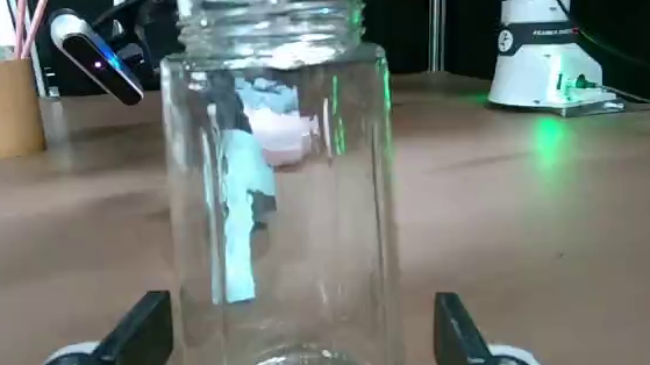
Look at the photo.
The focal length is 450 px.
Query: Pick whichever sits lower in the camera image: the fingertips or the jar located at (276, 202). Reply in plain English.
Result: In the camera image, the fingertips appear lower than the jar located at (276, 202).
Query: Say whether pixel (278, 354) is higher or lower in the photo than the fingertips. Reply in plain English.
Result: Pixel (278, 354) is lower in the photo.
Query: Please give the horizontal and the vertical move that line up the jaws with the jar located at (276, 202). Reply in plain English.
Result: Shift it 0.6 cm left and 4.1 cm up.
